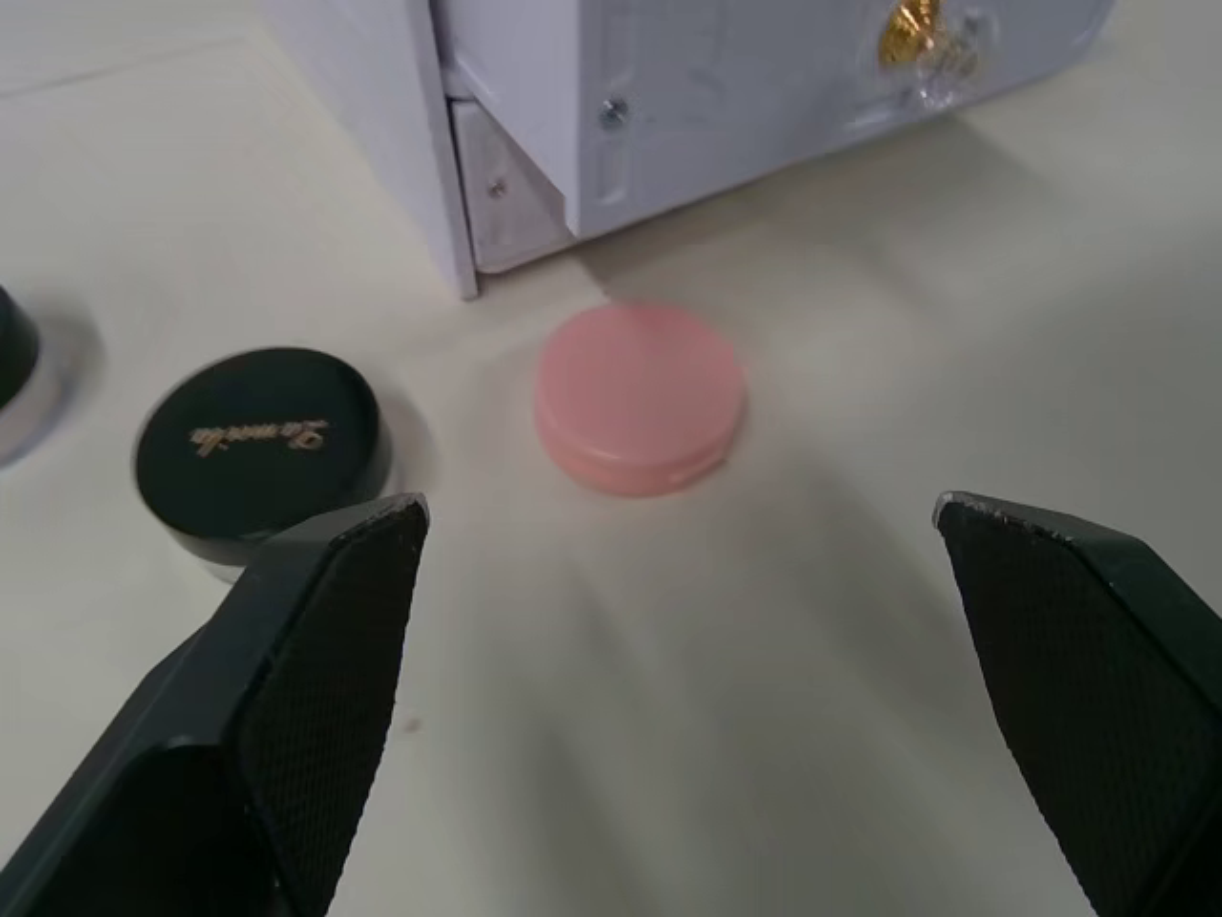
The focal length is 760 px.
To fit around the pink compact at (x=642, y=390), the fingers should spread 5cm.
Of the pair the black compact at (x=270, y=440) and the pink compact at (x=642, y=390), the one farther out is the pink compact.
